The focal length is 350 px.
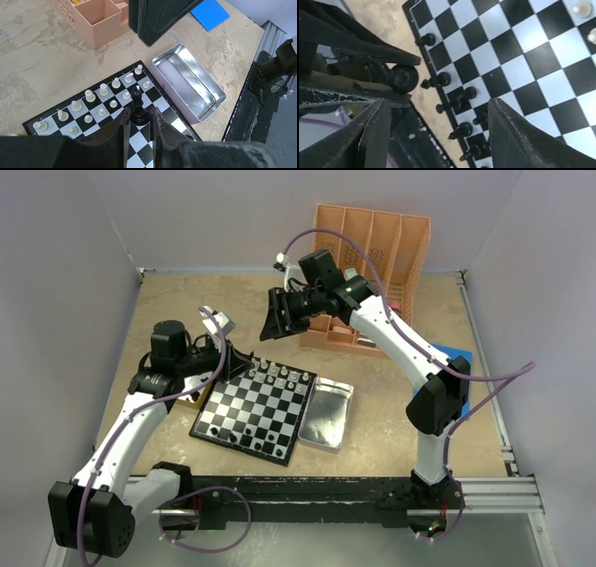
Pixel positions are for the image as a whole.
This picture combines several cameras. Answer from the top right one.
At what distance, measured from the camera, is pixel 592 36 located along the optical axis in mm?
321

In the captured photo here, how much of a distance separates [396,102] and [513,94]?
0.689ft

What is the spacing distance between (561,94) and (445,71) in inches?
6.11

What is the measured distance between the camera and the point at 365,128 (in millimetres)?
103

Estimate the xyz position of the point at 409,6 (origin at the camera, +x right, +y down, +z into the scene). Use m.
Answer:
(-0.053, -0.107, 0.471)

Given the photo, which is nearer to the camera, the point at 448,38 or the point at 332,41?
the point at 332,41

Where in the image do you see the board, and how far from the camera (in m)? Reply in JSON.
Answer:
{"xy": [532, 34], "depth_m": 0.364}

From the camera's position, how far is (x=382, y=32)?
0.542 m

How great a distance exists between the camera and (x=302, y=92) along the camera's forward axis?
7.42 inches

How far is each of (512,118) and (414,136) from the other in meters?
0.432

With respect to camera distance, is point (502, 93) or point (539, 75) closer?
point (539, 75)

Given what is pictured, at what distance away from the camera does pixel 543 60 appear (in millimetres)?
361

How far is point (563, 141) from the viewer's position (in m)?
0.365

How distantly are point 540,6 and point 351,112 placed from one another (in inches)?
15.67

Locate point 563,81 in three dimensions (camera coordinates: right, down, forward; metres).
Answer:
(0.118, -0.003, 0.352)

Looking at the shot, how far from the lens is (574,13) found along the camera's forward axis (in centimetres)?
33.2

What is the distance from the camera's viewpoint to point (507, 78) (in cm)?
39.3

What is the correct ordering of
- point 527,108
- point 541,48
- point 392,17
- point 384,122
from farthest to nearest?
1. point 392,17
2. point 527,108
3. point 541,48
4. point 384,122
